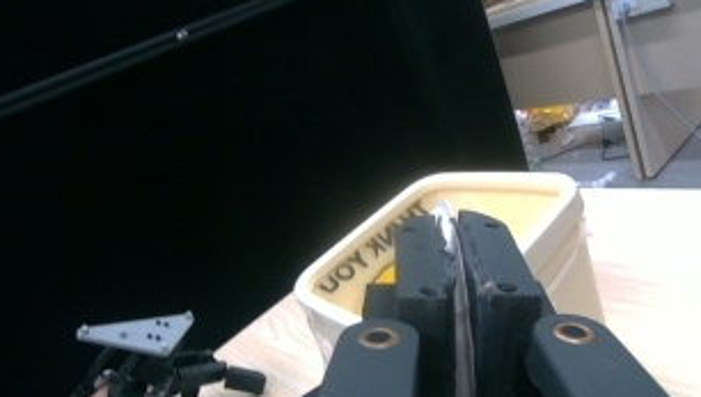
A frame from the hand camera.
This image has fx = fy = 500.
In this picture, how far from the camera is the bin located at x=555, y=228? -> 10.7 inches
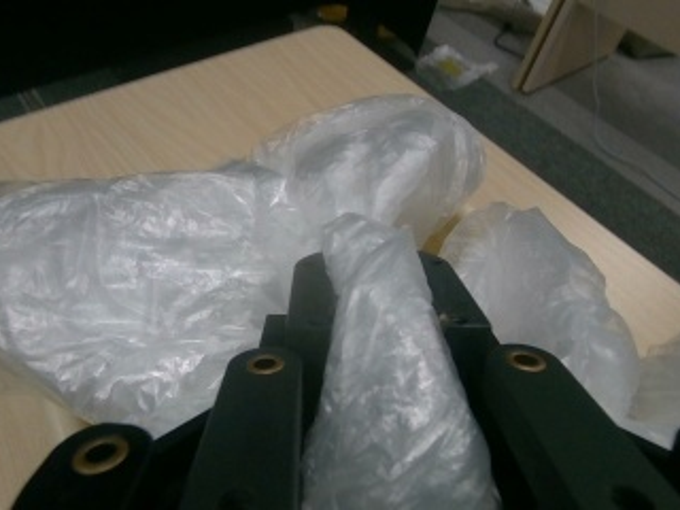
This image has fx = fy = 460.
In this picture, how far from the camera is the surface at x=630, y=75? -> 72.3 inches
